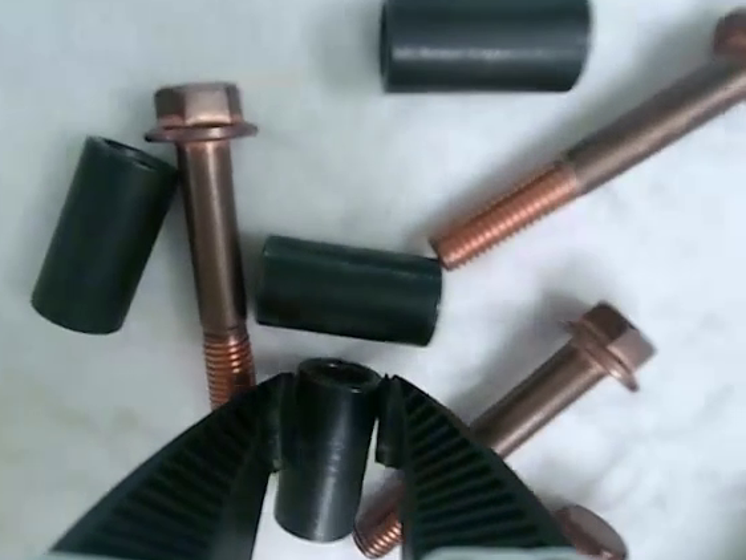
1. Can I get the width of the black sleeve @ (321, 465), in cm?
roughly 1.7 centimetres
2. How long would the black sleeve @ (321, 465) be if I held it up to a ruler, in cm?
roughly 3.6 centimetres
3. Camera-to-black sleeve @ (321, 465) range, in cm?
roughly 11.4 centimetres
